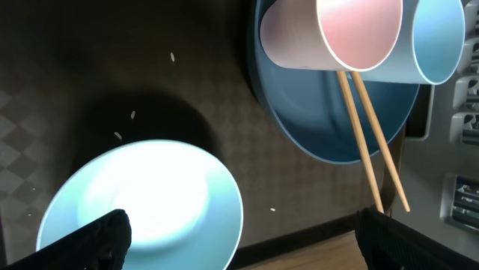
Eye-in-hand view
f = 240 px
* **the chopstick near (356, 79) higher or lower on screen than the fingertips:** Higher
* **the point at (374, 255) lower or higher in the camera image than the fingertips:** Lower
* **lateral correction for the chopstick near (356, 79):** Right 105 mm
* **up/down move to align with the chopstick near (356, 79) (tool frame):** Up 21 mm
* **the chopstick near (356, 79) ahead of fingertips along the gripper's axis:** 150 mm
